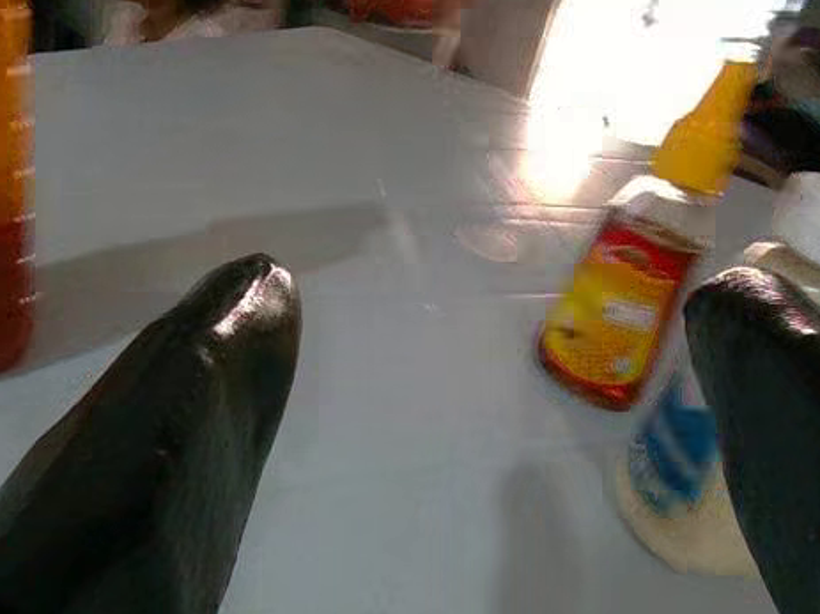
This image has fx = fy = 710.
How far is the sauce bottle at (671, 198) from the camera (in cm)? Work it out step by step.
True span ~ 15.5 cm
Endpoints: (575, 391), (740, 62)
Span in the image = sqrt((740 - 575)**2 + (391 - 62)**2) = 368 px
Depth = focal length * true span / span in the image = 710 * 15.5 / 368 = 29.9 cm
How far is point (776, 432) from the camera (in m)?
0.08
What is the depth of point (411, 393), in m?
0.30
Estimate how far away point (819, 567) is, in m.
0.07
